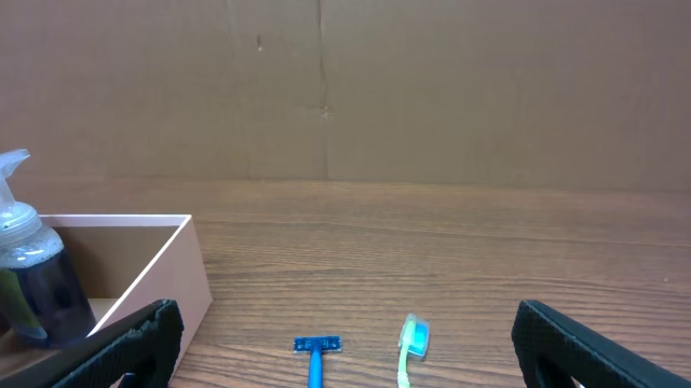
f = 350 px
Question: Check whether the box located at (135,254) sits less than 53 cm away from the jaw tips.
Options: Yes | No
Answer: Yes

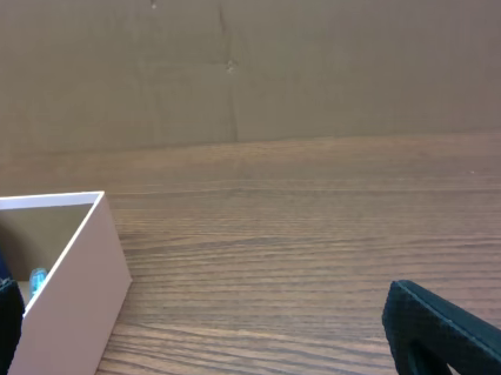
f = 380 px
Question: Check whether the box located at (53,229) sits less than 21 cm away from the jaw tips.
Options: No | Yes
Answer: No

